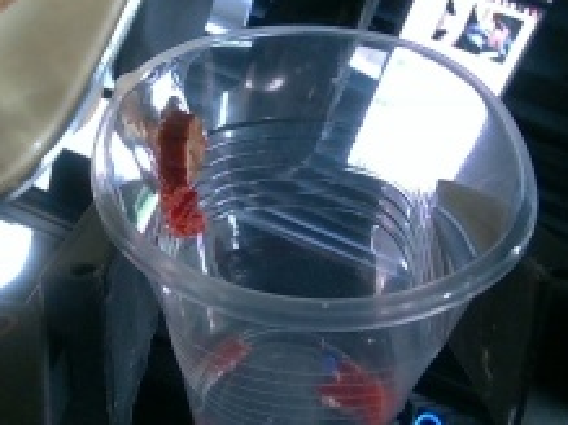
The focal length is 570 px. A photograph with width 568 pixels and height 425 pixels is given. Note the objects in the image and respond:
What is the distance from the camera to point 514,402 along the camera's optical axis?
81 millimetres

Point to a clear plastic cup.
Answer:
(312, 265)

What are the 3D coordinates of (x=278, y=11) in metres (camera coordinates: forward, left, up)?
(0.954, 0.010, 0.342)

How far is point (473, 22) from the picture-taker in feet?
6.35

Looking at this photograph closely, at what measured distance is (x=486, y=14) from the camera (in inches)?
75.74

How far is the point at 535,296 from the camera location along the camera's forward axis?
0.246 ft

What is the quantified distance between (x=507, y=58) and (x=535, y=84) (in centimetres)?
36.2

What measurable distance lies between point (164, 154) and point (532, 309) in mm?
59

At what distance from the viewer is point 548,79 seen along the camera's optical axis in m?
2.26

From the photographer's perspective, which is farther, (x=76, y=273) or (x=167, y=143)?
(x=167, y=143)

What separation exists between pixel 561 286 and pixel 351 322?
2.8 centimetres

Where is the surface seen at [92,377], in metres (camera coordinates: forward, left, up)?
(0.073, 0.026, -0.022)

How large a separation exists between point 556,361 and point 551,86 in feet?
8.10

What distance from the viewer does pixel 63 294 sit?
0.226 feet

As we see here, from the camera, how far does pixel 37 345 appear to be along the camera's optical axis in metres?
0.06

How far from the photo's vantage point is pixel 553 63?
87.34 inches
